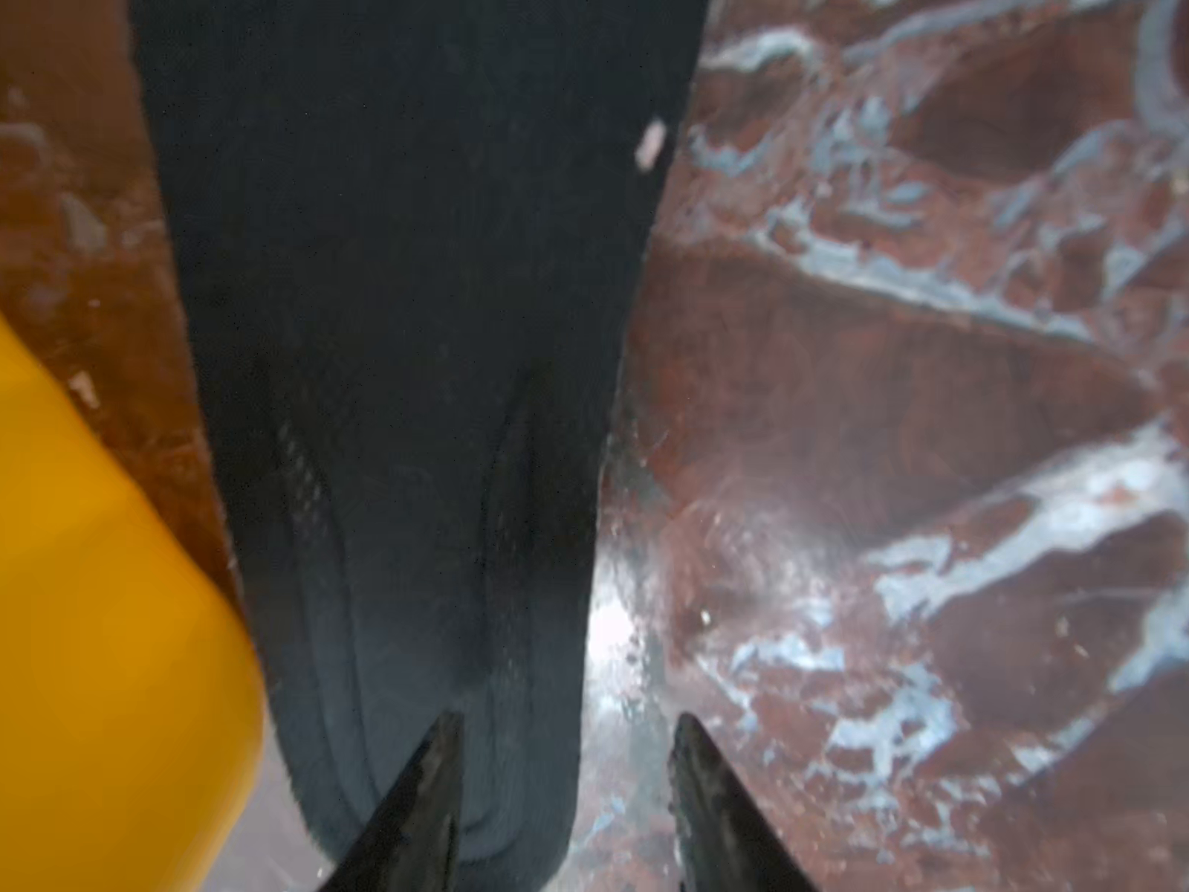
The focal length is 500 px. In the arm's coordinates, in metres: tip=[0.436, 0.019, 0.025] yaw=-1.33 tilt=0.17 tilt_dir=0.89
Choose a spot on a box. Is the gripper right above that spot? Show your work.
Box: at (19, 541)
Spot straight below the gripper: (568, 696)
Offset right in the picture ≈ -0.078 m
Offset up in the picture ≈ 0.043 m
Picture right, in the arm's axes = (cos(yaw), sin(yaw)) = (cos(-1.33), sin(-1.33)) = (0.238, -0.971)
Picture up, in the arm's axes = (-sin(yaw), cos(yaw)) = (0.971, 0.238)
Move = offset right × picture right + offset up × picture up = -0.078 × (0.238, -0.971) + 0.043 × (0.971, 0.238) = (0.023, 0.086) m
Goal = tip + move = (0.436, 0.019) + (0.023, 0.086) = (0.459, 0.105) m
Length of the move = √(0.023² + 0.086²) = 0.089 m
Lined up (within 0.02 m)? 0.089 ≥ 0.02, so no
